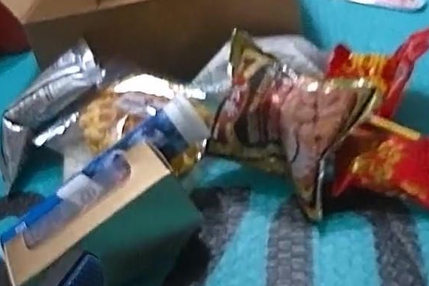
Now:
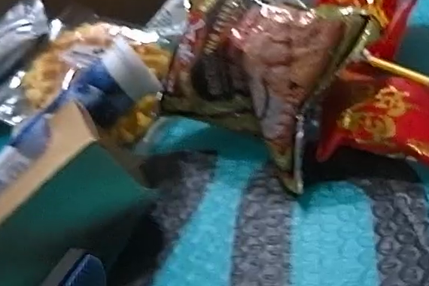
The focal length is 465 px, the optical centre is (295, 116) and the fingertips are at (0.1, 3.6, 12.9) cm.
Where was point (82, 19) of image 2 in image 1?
[127, 71]
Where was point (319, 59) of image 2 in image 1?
[338, 120]
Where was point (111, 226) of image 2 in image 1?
[168, 242]
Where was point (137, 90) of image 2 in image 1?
[192, 136]
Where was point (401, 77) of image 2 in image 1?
[397, 135]
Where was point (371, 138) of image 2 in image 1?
[373, 180]
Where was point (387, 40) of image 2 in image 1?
[386, 104]
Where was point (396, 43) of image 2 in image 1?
[393, 106]
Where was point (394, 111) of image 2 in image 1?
[391, 159]
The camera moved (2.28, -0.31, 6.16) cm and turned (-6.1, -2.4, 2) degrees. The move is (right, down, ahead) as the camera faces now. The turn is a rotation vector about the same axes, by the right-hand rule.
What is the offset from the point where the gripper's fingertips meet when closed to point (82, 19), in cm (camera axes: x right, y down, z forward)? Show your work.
Match in image 1: (127, 71)
Lens distortion: too large to triangulate
Estimated depth ≈ 27.6 cm
Right of the camera ≈ -13.9 cm
Down from the camera ≈ -6.3 cm
From the fingertips = (right, down, depth) − fingertips = (-13.9, -6.3, 27.6) − (0.1, 3.6, 12.9) = (-14.0, -9.9, 14.7) cm
Is that point where the fingertips would close? no
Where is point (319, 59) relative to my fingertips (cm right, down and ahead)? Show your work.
Match in image 1: (338, 120)
Lens distortion: small
With the camera's turn undone = (338, 120) rotated by (6.1, 2.4, -2) degrees = (357, 68)
Parallax in x = 357 − 319 = 38 px
Pixels from centre = 357 − 295 = 62 px
Depth = (focal length × move right − pixels from centre × move ahead) / parallax = (465 × 2.28 − 62 × 6.16) / 38 = (1060.2 − 381.92) / 38 = 678.28 / 38 = 17.8 cm
Right of the camera = (x − centre x) × depth / focal length = (319 − 295) × 17.8 / 465 = 0.9 cm
Down from the camera = (y − centre y) × depth / focal length = (59 − 116) × 17.8 / 465 = -2.2 cm
From the fingertips = (right, down, depth) − fingertips = (0.9, -2.2, 17.8) − (0.1, 3.6, 12.9) = (0.8, -5.8, 4.9) cm
Is that point where the fingertips would close? no
